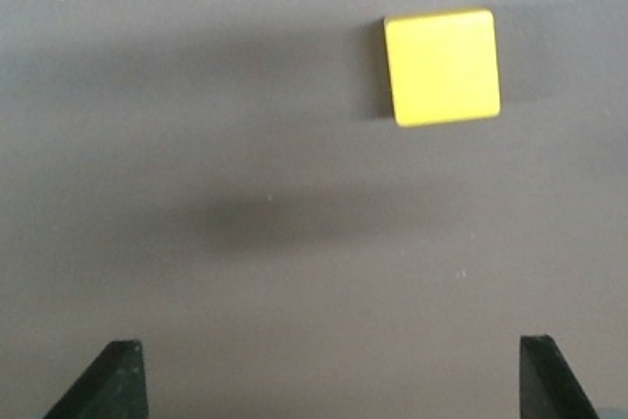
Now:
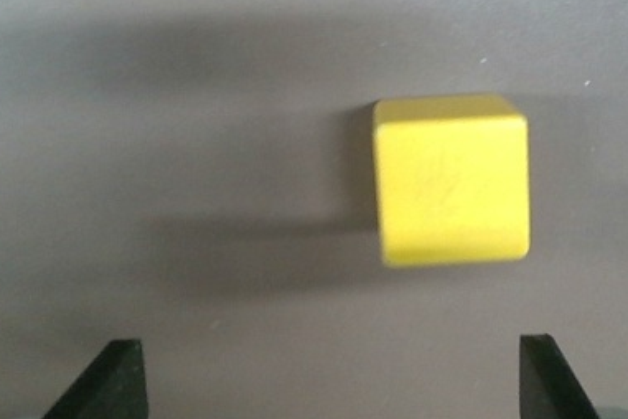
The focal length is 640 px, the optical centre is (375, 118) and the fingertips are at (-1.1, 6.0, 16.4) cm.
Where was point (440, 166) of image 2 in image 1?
[431, 50]
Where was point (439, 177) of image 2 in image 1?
[431, 58]
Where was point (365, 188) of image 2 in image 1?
[379, 76]
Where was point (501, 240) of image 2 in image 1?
[478, 104]
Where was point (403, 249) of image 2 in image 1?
[408, 113]
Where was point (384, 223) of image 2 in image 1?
[394, 95]
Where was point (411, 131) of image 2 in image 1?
[409, 24]
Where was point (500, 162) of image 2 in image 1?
[474, 45]
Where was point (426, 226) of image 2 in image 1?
[424, 96]
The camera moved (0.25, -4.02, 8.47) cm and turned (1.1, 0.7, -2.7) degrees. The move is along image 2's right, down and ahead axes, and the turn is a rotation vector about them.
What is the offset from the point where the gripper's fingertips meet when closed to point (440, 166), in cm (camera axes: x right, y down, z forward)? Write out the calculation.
Match in image 1: (431, 50)
Lens distortion: small
With the camera's turn undone = (431, 50) rotated by (-1.1, -0.7, 2.7) degrees = (426, 65)
Disparity in y = 65 − 166 = -101 px
Pixels from centre = 65 − 118 = -53 px
Depth = (focal length × move down − pixels from centre × move ahead) ÷ disparity = (640 × (-4.02) − (-53) × 8.47) ÷ (-101) = (-2572.8 − (-448.91)) ÷ (-101) = -2123.89 ÷ (-101) = 21.0 cm
Right of the camera = (x − centre x) × depth ÷ focal length = (440 − 375) × 21.0 ÷ 640 = 2.1 cm
Down from the camera = (y − centre y) × depth ÷ focal length = (166 − 118) × 21.0 ÷ 640 = 1.6 cm
From the fingertips = (right, down, depth) − fingertips = (2.1, 1.6, 21.0) − (-1.1, 6.0, 16.4) = (3.2, -4.4, 4.6) cm
Is that point where the fingertips would close? no
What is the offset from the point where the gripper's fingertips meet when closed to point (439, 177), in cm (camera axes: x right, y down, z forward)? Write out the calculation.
Match in image 1: (431, 58)
Lens distortion: small
With the camera's turn undone = (431, 58) rotated by (-1.1, -0.7, 2.7) degrees = (426, 73)
Disparity in y = 73 − 177 = -104 px
Pixels from centre = 73 − 118 = -45 px
Depth = (focal length × move down − pixels from centre × move ahead) ÷ disparity = (640 × (-4.02) − (-45) × 8.47) ÷ (-104) = (-2572.8 − (-381.15)) ÷ (-104) = -2191.65 ÷ (-104) = 21.1 cm
Right of the camera = (x − centre x) × depth ÷ focal length = (439 − 375) × 21.1 ÷ 640 = 2.1 cm
Down from the camera = (y − centre y) × depth ÷ focal length = (177 − 118) × 21.1 ÷ 640 = 1.9 cm
From the fingertips = (right, down, depth) − fingertips = (2.1, 1.9, 21.1) − (-1.1, 6.0, 16.4) = (3.2, -4.1, 4.7) cm
Is that point where the fingertips would close? no
